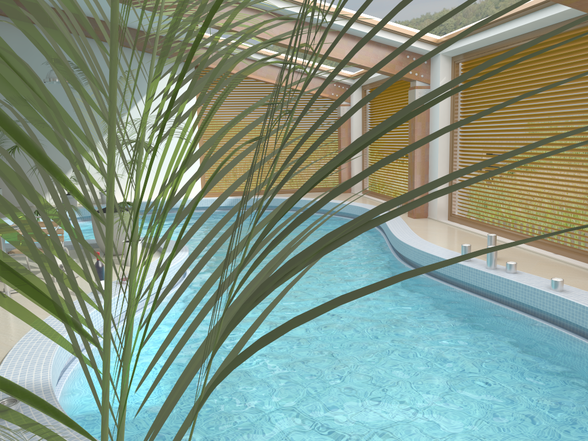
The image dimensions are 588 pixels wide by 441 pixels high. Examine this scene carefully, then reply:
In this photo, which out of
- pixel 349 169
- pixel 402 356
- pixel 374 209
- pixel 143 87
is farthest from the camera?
pixel 349 169

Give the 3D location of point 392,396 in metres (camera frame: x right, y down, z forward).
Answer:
(0.72, 1.29, 3.73)

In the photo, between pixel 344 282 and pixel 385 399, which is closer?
pixel 385 399

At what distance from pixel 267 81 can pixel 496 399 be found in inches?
460

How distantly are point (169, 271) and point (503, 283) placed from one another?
3.91 m

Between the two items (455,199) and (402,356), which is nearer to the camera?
(402,356)

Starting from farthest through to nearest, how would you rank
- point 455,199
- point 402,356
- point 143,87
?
point 143,87, point 455,199, point 402,356

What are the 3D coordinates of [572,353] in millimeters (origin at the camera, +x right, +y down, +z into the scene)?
(2392, 1140, 4368)

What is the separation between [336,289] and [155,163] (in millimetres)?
9110

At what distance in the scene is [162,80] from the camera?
13705mm

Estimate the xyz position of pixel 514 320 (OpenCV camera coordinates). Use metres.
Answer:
(2.24, 1.01, 5.18)

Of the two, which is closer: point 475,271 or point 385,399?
point 385,399

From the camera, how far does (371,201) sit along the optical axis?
12768 mm

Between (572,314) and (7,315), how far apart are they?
536 cm

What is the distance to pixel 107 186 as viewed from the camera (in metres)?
0.31

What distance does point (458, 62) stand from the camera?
905 cm

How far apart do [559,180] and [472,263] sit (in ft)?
6.83

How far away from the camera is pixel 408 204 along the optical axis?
0.23m

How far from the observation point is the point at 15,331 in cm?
452

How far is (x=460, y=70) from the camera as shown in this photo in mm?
9318

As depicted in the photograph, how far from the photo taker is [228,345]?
186 inches

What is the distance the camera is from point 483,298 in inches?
230

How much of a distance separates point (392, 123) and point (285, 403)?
3.69 meters
